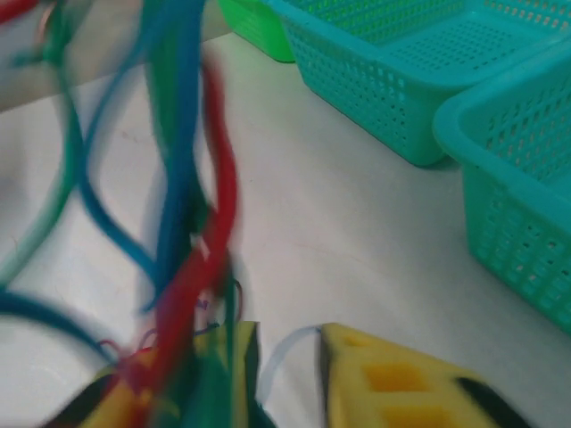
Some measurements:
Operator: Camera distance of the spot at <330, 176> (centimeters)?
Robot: Its depth is about 31.1 centimeters.
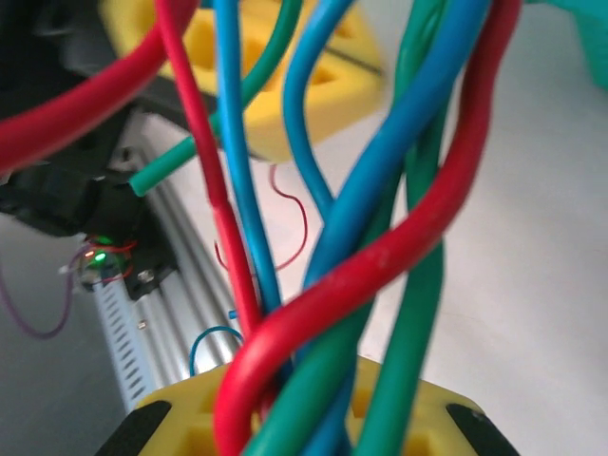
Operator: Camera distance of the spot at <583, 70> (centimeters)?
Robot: Its depth is about 26.5 centimeters.
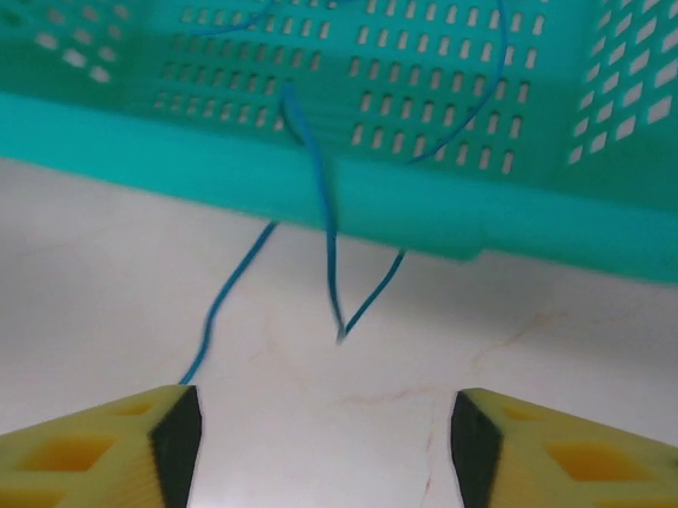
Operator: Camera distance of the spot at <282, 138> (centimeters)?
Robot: Its depth is about 20.5 centimeters.
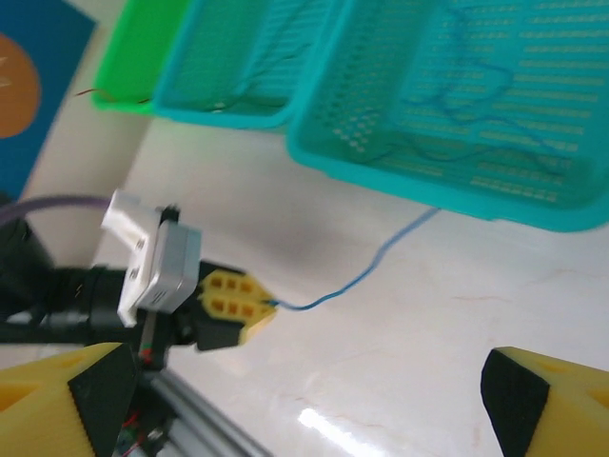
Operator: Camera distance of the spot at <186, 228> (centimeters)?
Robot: Its depth is about 22.4 centimeters.
